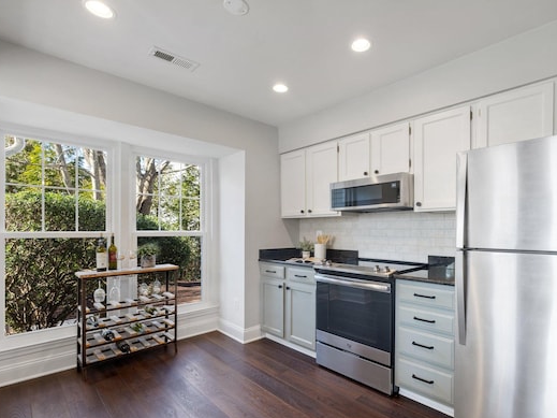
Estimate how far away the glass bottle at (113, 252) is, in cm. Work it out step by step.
Edge pixels: (112, 235), (112, 269)
Physical size ≈ 33.0 cm
Apparent size = 269 − 235 = 34 px
Focal length ≈ 330 px
Depth = focal length × physical size / apparent size = 330 × 33.0 / 34 = 320.3 cm
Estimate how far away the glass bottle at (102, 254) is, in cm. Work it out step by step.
Edge pixels: (102, 237), (101, 270)
Physical size ≈ 31.3 cm
Apparent size = √((102 − 101)² + (270 − 237)²) = 33 px
Depth = focal length × physical size / apparent size = 330 × 31.3 / 33 = 313.0 cm
